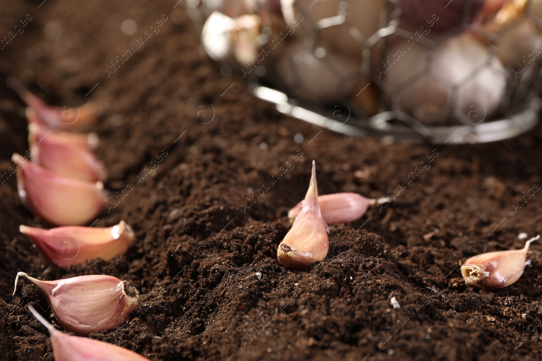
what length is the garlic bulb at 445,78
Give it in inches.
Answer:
~2.0 inches
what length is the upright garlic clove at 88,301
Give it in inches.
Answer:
~1.3 inches
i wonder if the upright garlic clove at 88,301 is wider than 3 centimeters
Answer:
no
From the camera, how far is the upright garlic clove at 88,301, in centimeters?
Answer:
~16.1 centimeters
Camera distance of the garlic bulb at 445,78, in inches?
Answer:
~8.8 inches
